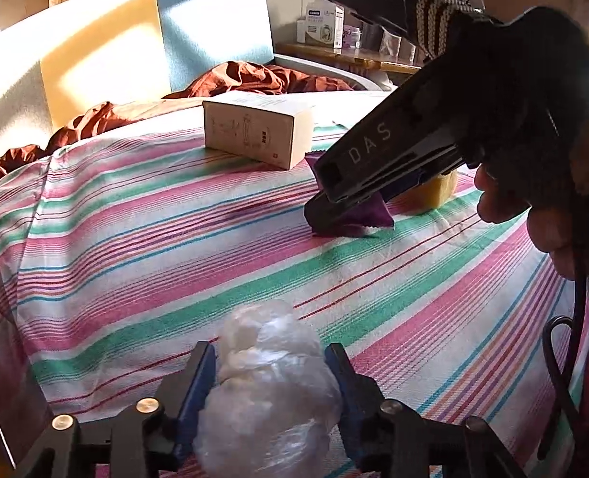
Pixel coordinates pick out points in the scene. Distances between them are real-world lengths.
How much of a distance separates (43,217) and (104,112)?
21.6 centimetres

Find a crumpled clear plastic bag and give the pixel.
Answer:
(268, 409)

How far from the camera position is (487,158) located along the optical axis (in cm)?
9.4

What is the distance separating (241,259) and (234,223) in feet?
0.114

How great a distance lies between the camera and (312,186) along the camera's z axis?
9.23 inches

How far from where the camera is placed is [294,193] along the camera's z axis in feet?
0.733

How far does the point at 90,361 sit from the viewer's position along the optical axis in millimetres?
110

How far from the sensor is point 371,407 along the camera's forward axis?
74mm

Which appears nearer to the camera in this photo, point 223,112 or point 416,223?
point 416,223

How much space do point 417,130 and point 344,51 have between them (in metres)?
1.206

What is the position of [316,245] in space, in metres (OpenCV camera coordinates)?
(0.013, 0.004, 0.181)

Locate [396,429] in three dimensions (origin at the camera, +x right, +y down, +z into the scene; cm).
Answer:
(2.8, 4.9, 6.3)

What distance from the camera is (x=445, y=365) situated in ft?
0.404

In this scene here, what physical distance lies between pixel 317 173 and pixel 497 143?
73 millimetres

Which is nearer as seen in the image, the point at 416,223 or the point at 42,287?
the point at 42,287

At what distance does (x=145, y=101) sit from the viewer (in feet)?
1.221

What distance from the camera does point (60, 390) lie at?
0.313 feet

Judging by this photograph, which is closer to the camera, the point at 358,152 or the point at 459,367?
the point at 358,152
